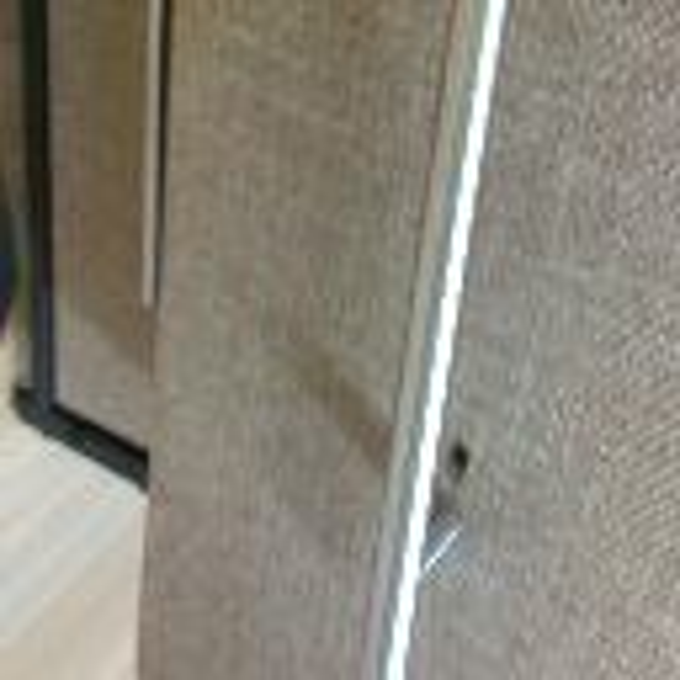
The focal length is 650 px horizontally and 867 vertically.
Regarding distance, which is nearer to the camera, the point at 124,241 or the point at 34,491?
the point at 124,241

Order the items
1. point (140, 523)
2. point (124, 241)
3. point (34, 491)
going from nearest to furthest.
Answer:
point (124, 241) < point (34, 491) < point (140, 523)

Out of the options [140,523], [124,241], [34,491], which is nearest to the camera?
[124,241]

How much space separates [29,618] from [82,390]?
18.3 centimetres

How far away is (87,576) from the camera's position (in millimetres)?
593

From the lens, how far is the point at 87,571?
23.28 inches

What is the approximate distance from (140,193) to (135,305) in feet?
0.17

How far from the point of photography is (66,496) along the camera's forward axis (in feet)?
1.79

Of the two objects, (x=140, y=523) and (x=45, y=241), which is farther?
(x=140, y=523)

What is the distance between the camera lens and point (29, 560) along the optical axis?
20.38 inches

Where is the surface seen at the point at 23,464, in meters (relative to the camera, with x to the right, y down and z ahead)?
(-0.237, 0.071, 0.495)

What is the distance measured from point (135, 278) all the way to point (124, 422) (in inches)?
2.90

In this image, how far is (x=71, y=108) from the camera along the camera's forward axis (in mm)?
409

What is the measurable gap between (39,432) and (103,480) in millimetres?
133

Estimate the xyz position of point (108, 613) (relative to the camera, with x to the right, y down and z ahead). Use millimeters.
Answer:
(-222, 197, 633)

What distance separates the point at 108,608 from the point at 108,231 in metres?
0.34

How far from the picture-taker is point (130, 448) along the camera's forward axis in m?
0.43

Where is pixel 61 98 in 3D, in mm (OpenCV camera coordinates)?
(-173, -112, 410)

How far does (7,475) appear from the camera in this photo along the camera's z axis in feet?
1.58

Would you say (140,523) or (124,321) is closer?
(124,321)

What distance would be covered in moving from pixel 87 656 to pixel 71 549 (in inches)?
3.91

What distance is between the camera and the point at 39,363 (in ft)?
1.47

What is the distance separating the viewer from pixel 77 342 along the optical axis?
0.44 m
